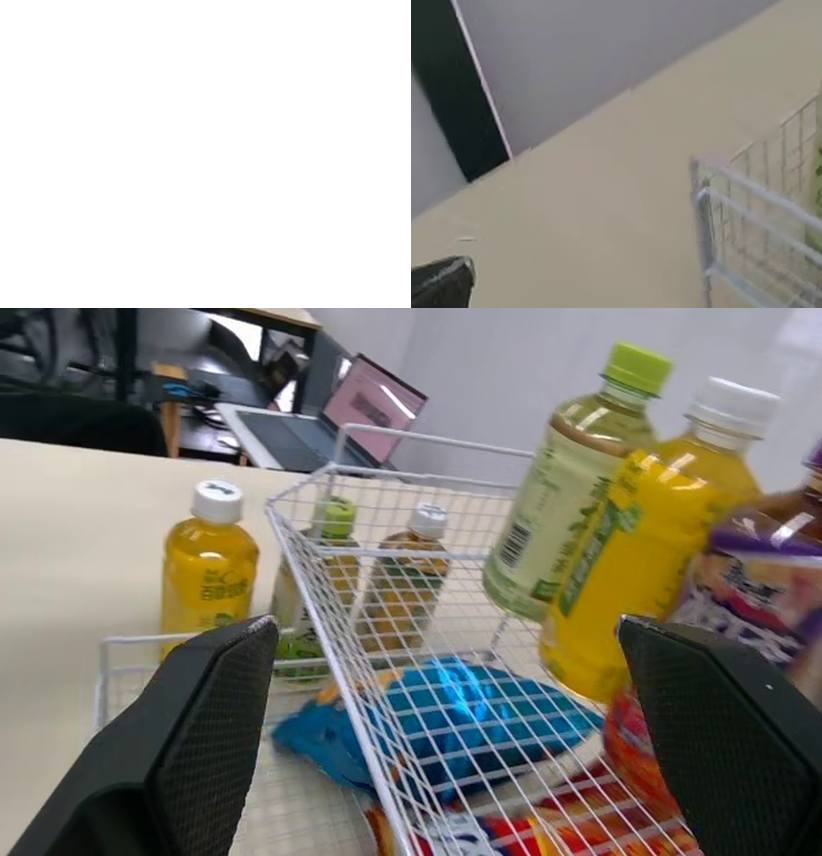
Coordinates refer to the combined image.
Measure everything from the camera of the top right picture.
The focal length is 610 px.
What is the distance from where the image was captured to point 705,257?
283 millimetres

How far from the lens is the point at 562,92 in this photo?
813mm

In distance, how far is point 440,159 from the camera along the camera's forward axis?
74.9cm

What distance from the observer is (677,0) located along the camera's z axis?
0.85 m

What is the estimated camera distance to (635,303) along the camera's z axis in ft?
1.53

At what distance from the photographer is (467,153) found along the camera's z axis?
754 mm

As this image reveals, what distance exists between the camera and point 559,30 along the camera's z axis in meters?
0.77

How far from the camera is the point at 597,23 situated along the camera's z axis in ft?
2.62

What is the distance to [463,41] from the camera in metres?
0.69
